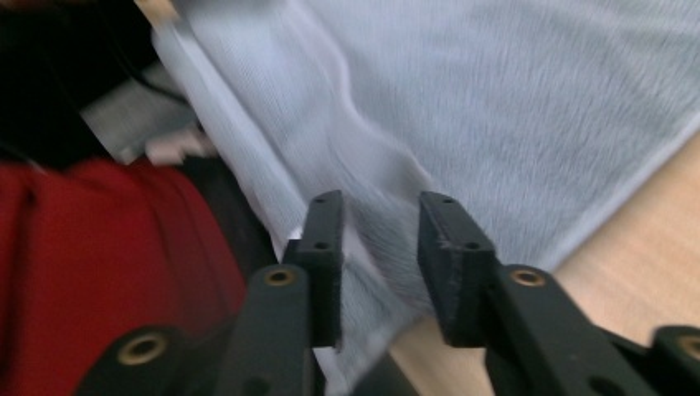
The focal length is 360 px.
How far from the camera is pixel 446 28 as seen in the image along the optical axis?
200mm

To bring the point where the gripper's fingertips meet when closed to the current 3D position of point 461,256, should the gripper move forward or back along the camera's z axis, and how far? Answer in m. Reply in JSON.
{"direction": "back", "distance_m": 0.037}

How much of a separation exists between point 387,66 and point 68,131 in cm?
43.2

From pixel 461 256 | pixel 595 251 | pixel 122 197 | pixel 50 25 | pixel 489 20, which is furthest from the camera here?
pixel 50 25

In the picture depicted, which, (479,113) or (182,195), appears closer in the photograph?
(479,113)

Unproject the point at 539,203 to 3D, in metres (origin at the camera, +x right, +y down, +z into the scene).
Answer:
(0.078, 0.003, 0.148)

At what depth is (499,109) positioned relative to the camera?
6.85 inches

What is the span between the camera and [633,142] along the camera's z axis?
0.491 ft

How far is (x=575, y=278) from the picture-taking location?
0.450ft

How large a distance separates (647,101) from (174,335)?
20.0 centimetres

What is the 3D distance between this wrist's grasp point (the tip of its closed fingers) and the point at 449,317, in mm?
41

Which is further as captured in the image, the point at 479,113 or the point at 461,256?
the point at 479,113

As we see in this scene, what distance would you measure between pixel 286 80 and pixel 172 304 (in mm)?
151

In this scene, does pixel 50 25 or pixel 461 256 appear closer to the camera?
pixel 461 256

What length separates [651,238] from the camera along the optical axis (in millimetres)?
137

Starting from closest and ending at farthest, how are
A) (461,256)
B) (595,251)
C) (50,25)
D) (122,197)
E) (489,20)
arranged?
1. (461,256)
2. (595,251)
3. (489,20)
4. (122,197)
5. (50,25)

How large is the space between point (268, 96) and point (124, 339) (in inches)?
6.76

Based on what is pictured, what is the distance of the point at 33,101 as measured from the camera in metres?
0.400

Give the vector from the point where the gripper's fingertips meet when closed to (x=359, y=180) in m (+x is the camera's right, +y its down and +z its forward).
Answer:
(-0.004, -0.015, 0.058)

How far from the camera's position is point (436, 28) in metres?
0.201

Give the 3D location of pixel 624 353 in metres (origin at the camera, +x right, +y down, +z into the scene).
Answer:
(0.050, 0.028, 0.064)

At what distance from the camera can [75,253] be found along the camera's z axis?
0.231 meters

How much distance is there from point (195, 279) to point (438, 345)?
6.33 inches

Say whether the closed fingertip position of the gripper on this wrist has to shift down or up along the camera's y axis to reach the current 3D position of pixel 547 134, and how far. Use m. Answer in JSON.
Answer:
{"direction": "up", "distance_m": 0.036}

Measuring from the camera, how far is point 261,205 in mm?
186

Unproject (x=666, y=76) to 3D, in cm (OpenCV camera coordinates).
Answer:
(14.2, -5.4, 16.0)

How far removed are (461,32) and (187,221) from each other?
0.721 feet
